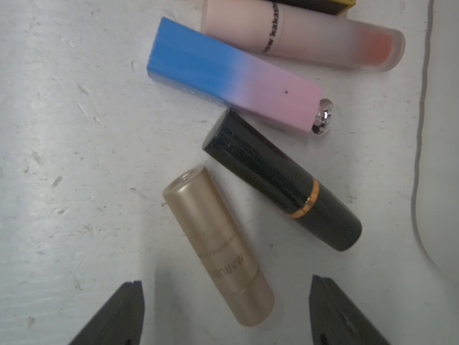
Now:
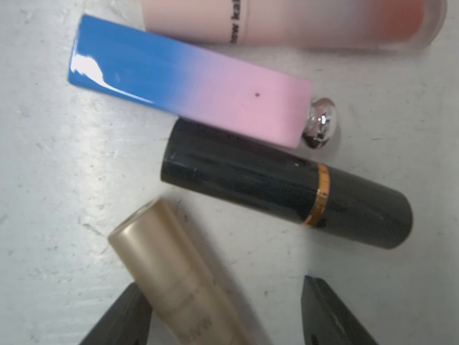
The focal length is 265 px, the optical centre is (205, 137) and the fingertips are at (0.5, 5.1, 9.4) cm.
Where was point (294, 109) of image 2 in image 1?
[309, 105]
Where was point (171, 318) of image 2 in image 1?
[210, 258]
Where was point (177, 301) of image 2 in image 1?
[216, 245]
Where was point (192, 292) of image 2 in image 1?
[227, 239]
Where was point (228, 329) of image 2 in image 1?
[253, 267]
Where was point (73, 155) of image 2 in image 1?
[125, 129]
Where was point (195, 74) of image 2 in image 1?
[243, 72]
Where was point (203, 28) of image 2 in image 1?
[247, 39]
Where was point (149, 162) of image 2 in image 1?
[189, 139]
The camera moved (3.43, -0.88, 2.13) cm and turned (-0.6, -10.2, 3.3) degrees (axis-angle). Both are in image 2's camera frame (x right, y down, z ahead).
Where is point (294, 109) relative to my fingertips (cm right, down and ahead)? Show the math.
Match in image 1: (309, 105)
Lens distortion: small
Without the rotation = (309, 105) rotated by (0.6, 10.2, -3.3) degrees = (366, 91)
Disparity in x = 366 - 294 = 72 px
Pixels from centre = 366 - 205 = 161 px
Depth = (focal length * move right - pixels from centre * move ahead) / disparity = (265 * 3.43 - 161 * 2.13) / 72 = (908.95 - 342.93) / 72 = 566.02 / 72 = 7.9 cm
Right of the camera = (x - centre x) * depth / focal length = (294 - 205) * 7.9 / 265 = 2.7 cm
Down from the camera = (y - centre y) * depth / focal length = (109 - 137) * 7.9 / 265 = -0.8 cm
Offset = (right, down, depth) - fingertips = (2.7, -0.8, 7.9) - (0.5, 5.1, 9.4) = (2.2, -5.9, -1.5) cm
Between the fingers? no
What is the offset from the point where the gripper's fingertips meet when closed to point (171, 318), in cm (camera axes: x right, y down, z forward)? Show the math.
Match in image 1: (210, 258)
Lens distortion: small
Without the rotation = (210, 258) rotated by (0.6, 10.2, -3.3) degrees = (265, 255)
Disparity in x = 265 - 171 = 94 px
Pixels from centre = 265 - 205 = 60 px
Depth = (focal length * move right - pixels from centre * move ahead) / disparity = (265 * 3.43 - 60 * 2.13) / 94 = (908.95 - 127.8) / 94 = 781.15 / 94 = 8.3 cm
Right of the camera ≈ -1.1 cm
Down from the camera ≈ 5.3 cm
Offset = (right, down, depth) - fingertips = (-1.1, 5.3, 8.3) - (0.5, 5.1, 9.4) = (-1.6, 0.2, -1.1) cm
Between the fingers? yes
